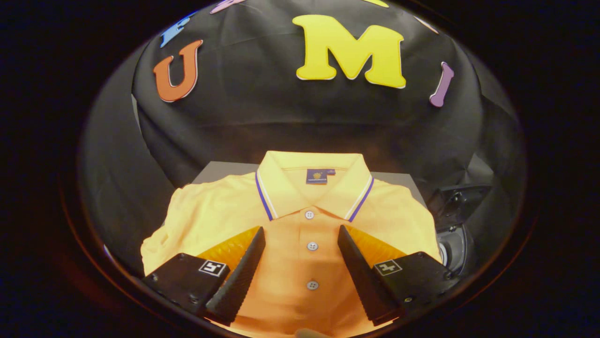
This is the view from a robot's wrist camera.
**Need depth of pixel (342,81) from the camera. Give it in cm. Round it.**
36 centimeters from the camera.

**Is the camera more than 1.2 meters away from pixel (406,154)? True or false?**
false

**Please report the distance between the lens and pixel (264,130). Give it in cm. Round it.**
Estimated at 50 centimeters.

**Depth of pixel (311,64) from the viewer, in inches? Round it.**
It's about 13 inches away.

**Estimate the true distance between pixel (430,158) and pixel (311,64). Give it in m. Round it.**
Around 0.79 meters, point to point.

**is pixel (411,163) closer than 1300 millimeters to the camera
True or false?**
true

